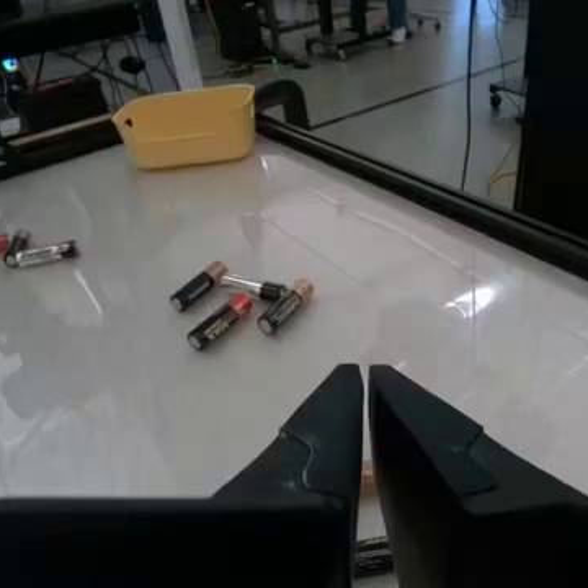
How far in front of the tool tip does the small battery at (203, 335) sit along the gripper's axis, ignoring sideways offset? In mm, please. Number only.
Answer:
205
Which way must you shift to be aligned with the small battery at (203, 335): left or right?
Answer:
left
For alignment with the copper-topped Duracell at (200, 285), would you move the gripper left or right?
Answer:
left
Please estimate how far the copper-topped Duracell at (200, 285) lies ahead of the gripper tips along its pointing axis. In mm, please. Number only.
Answer:
265
